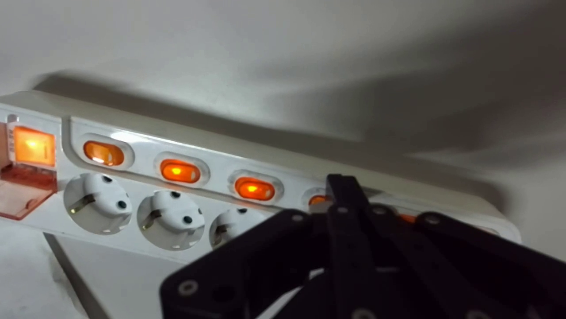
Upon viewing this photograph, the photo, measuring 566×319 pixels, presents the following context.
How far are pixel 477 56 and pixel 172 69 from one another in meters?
0.18

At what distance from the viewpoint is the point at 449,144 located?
0.678 feet

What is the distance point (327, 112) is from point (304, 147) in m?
0.03

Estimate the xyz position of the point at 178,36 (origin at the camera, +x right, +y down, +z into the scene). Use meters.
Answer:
(-0.062, -0.073, 0.190)

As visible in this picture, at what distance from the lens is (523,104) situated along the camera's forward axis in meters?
0.20

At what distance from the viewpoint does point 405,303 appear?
84 mm

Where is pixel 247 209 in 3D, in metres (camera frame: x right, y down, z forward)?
(-0.021, 0.027, 0.182)

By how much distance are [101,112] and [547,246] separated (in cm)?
30.8

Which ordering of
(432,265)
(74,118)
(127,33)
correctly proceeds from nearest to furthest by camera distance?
(432,265)
(74,118)
(127,33)

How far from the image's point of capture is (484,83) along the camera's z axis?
0.19 metres

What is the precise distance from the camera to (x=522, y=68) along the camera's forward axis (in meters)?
0.19

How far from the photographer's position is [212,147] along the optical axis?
6.92 inches

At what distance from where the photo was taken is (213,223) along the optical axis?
0.612 ft

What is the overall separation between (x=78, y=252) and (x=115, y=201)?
85mm

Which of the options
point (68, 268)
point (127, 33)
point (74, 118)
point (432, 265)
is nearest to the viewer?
point (432, 265)

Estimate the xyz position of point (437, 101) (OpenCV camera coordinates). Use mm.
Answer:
(93, -36, 197)

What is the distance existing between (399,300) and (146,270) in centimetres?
21.9

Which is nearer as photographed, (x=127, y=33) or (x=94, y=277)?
(x=127, y=33)

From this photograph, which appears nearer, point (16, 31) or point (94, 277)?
point (16, 31)

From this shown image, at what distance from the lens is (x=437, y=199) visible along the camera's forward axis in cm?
18.4

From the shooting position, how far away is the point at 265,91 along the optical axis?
0.20 metres

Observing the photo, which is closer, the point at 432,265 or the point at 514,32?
the point at 432,265

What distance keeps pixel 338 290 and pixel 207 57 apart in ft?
0.53
